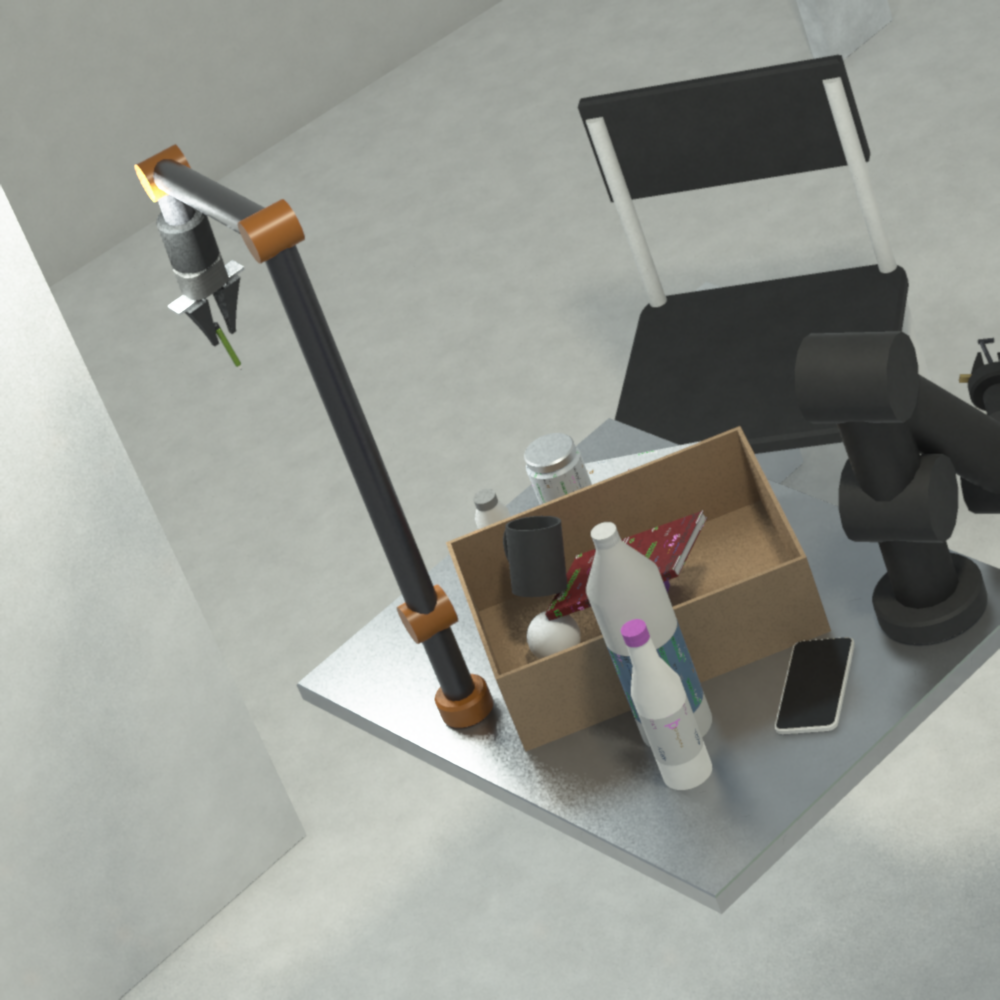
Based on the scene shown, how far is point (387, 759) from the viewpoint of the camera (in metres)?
5.805

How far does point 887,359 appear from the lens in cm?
403.5

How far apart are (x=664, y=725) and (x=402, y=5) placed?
3648 millimetres

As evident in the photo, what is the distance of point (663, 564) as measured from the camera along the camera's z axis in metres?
4.340

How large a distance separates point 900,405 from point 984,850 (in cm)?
133.3

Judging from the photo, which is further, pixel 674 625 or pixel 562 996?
pixel 562 996

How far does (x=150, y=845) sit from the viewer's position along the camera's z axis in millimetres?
5502

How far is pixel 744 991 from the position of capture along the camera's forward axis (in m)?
5.151

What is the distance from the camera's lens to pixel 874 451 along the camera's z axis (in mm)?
4122

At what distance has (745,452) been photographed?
4.527 m

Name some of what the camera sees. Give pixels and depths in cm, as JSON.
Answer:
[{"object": "mug", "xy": [535, 556], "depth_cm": 439.9}, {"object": "phone", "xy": [815, 685], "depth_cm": 426.4}]

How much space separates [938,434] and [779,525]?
33.1 cm

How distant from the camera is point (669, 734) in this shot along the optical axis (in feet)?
13.620

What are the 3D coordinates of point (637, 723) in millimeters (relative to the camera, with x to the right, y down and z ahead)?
(164, 267, 4274)

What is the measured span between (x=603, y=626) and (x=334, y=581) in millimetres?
2097

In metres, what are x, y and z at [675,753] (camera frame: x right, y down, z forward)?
(0.205, 0.296, 4.169)

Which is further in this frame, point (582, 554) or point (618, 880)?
point (618, 880)

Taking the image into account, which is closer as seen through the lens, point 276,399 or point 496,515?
point 496,515
